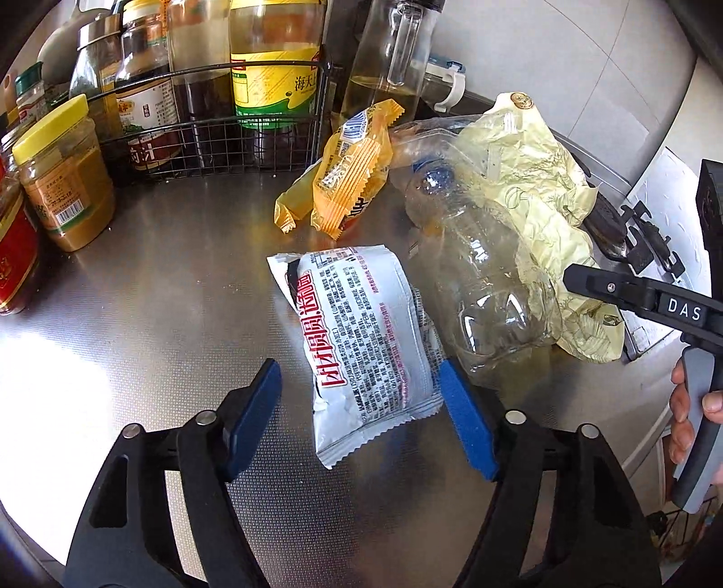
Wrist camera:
Query: Which of the tabletop at [149, 317] and the white snack packet at [362, 335] is at the front, depth-wise?
Result: white snack packet
Query: Nearer to camera: the point at [263, 358], or the point at [388, 320]?
Result: point at [388, 320]
Query: Give me the range from the camera to the point at [495, 421]. Use inches. Just the number.
Result: 2.7
